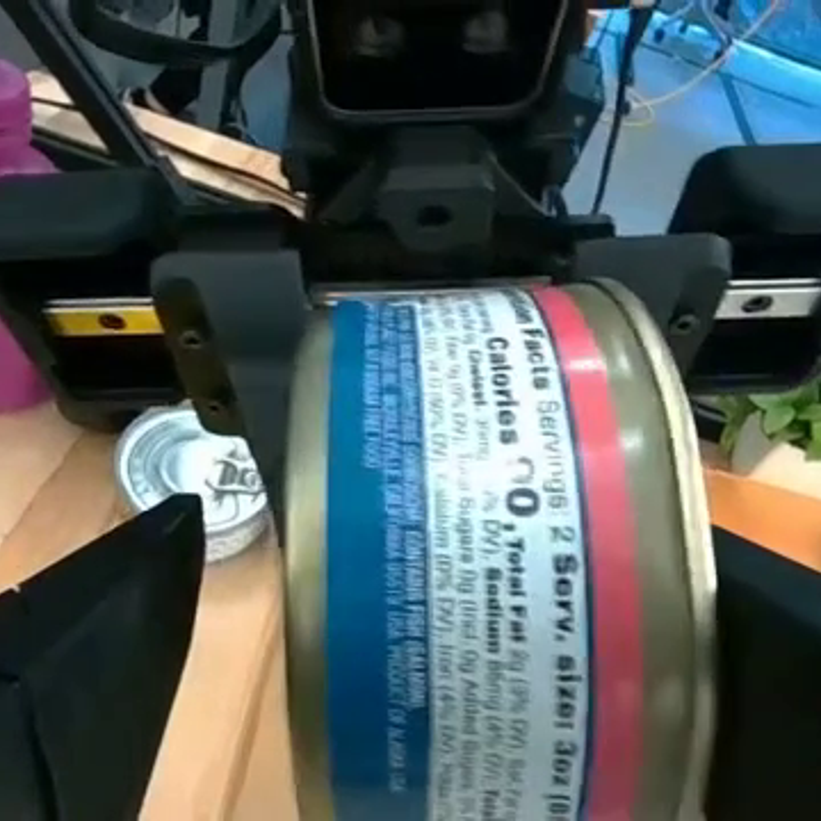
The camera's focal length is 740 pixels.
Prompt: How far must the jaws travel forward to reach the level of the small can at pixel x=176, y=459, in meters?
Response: approximately 0.253 m

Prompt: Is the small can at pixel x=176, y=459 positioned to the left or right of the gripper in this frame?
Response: left

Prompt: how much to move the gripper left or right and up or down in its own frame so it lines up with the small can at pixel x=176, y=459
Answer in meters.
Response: left: 0.099 m, down: 0.105 m

